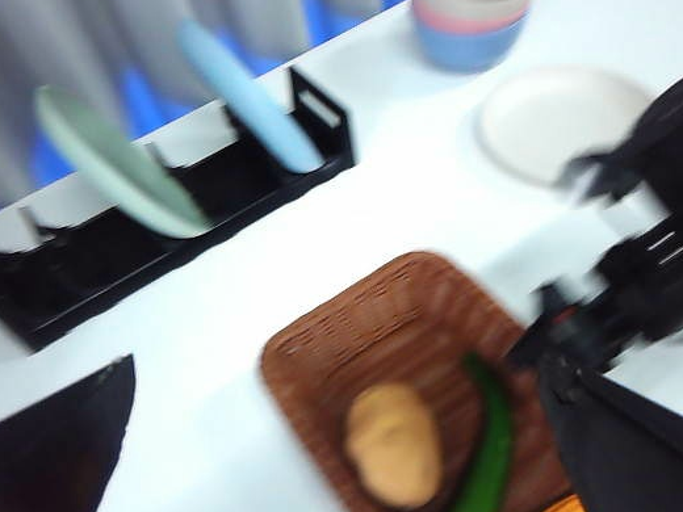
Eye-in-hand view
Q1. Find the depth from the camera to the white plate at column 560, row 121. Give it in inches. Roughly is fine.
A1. around 28 inches

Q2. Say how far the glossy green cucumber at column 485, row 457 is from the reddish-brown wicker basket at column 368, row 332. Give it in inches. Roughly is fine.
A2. around 6 inches

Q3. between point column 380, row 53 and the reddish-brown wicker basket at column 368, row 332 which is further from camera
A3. point column 380, row 53

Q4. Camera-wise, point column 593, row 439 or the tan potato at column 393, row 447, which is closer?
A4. point column 593, row 439

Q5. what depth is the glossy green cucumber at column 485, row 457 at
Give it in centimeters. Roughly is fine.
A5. around 45 centimeters

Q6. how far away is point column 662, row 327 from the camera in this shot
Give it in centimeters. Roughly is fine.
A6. around 33 centimeters

